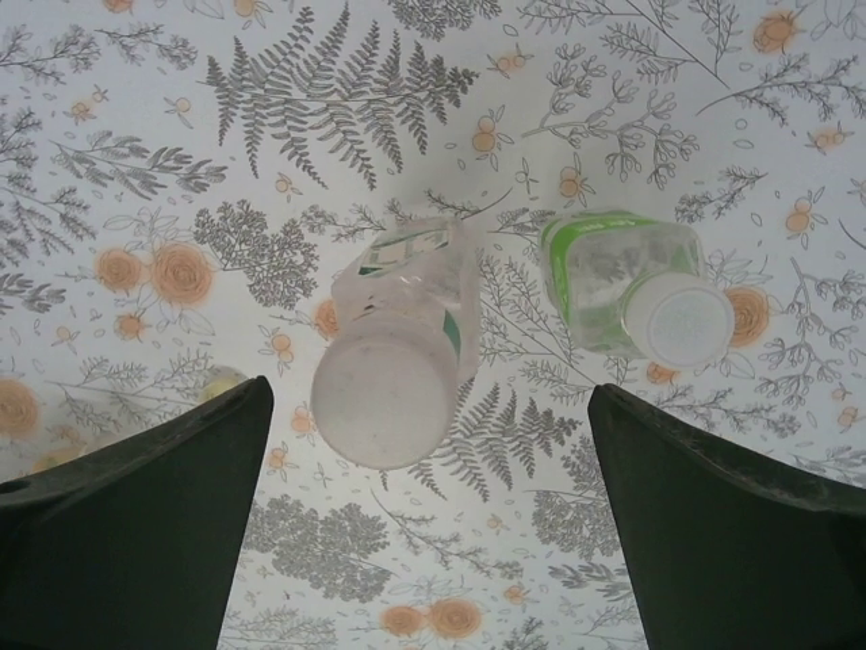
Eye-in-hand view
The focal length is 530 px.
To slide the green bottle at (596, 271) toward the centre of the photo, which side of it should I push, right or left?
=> Right.
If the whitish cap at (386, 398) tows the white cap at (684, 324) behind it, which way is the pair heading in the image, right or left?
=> Left.
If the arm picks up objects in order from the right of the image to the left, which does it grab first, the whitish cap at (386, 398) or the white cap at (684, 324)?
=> The white cap.
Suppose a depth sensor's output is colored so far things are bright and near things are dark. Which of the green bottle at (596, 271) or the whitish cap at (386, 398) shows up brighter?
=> The green bottle.
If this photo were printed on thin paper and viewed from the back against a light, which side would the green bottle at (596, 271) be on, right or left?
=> Left.
